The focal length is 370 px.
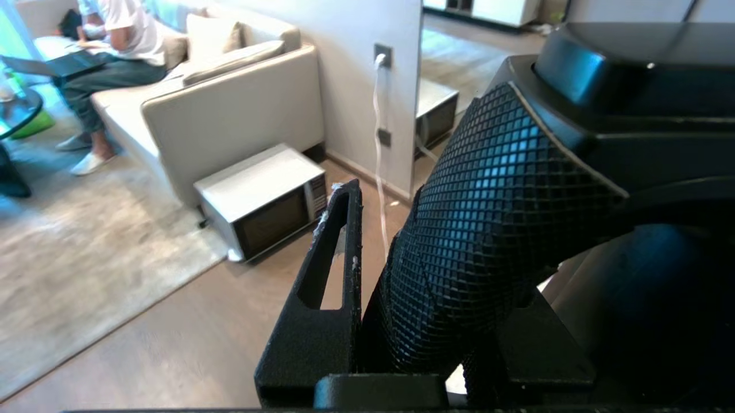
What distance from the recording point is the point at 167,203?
188.1 cm

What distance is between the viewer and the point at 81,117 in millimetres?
1848

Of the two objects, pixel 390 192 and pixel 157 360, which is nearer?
pixel 157 360

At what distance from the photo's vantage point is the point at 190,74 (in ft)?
4.457

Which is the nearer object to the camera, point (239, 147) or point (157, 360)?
point (157, 360)

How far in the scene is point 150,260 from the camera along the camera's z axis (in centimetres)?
160.5

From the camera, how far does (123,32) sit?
184.8 cm

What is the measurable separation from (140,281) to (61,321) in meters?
0.285

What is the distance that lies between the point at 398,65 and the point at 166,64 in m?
1.352

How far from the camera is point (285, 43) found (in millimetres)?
1600

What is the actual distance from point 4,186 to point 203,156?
1.158 metres

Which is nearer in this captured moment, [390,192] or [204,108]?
[204,108]

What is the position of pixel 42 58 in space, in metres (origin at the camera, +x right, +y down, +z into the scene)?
(-1.753, -0.818, 1.974)

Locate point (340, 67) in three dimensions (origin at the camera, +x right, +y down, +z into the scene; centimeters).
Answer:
(-11.8, -63.2, 163.1)

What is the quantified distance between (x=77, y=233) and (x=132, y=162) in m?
0.577

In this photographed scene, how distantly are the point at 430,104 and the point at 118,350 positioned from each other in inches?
72.33

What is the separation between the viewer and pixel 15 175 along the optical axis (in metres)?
1.811

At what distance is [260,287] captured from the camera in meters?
1.496

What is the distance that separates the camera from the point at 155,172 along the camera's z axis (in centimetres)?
165.3

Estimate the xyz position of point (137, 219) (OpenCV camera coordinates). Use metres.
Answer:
(-1.125, 0.053, 1.791)

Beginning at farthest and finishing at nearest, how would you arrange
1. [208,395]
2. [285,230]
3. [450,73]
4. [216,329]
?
[450,73] → [285,230] → [216,329] → [208,395]

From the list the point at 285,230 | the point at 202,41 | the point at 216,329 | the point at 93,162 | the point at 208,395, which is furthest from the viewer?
the point at 93,162

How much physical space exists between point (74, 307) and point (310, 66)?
1.397m
